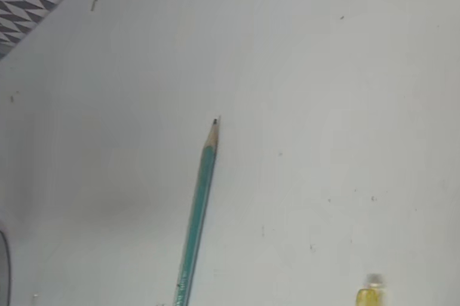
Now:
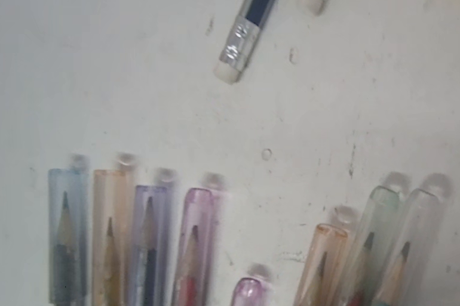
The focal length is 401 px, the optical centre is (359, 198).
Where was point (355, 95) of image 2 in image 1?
out of view
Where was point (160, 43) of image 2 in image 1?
out of view
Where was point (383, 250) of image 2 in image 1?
out of view
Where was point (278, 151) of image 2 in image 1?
out of view
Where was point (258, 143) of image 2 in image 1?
out of view
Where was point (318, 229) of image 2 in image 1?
out of view
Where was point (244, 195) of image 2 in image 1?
out of view
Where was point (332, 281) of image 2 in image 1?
out of view
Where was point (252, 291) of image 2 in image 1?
out of view
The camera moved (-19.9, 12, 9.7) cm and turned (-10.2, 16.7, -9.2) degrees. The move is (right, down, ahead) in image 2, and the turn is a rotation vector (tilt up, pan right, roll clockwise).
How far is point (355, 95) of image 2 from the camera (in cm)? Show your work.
In image 1: out of view, so can't triangulate
Depth by eye ≈ 12.0 cm
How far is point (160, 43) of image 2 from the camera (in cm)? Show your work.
In image 1: out of view, so can't triangulate
Depth by eye ≈ 14.4 cm
